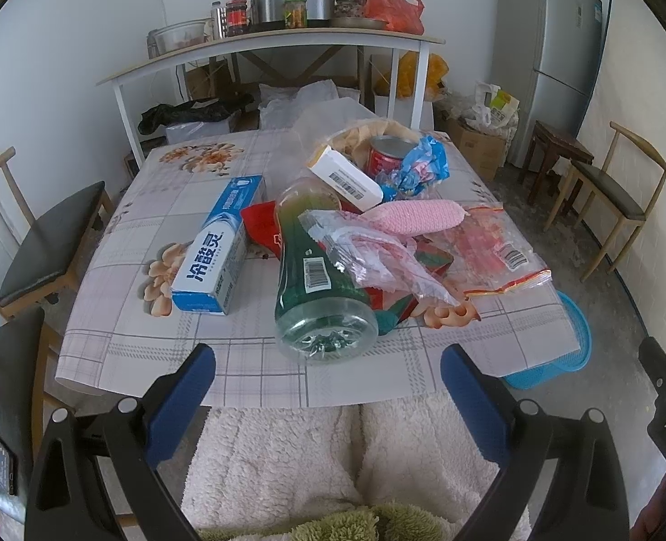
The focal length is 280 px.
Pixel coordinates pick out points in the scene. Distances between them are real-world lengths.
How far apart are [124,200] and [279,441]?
481 millimetres

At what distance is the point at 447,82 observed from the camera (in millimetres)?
1638

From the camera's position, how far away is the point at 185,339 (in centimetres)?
22.7

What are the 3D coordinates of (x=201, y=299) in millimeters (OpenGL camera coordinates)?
(-116, -26, -227)

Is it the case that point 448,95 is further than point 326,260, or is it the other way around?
point 448,95

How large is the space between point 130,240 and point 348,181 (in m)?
0.31

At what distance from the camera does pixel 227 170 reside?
1.456ft

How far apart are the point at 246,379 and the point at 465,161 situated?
543mm

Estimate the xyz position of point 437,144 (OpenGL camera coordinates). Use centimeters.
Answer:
(10.3, 12.4, -24.1)

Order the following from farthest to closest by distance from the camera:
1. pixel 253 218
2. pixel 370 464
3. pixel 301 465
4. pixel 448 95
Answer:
pixel 448 95 > pixel 253 218 > pixel 370 464 > pixel 301 465

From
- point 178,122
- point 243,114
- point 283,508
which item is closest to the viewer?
point 283,508

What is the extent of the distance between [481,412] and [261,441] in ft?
0.64

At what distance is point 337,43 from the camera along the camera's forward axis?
61.1cm

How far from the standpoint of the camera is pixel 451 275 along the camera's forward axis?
0.928 ft

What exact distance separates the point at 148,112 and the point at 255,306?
114.2 centimetres

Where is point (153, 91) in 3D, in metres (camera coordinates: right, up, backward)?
(-0.994, 1.006, -1.074)

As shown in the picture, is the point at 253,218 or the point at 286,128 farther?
the point at 286,128

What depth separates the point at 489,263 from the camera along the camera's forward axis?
0.960 ft

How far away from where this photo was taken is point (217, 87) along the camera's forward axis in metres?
1.29

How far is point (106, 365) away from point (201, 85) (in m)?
1.66

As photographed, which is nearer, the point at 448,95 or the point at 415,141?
the point at 415,141

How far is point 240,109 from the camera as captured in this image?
101.9 cm

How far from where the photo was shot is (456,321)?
0.24m
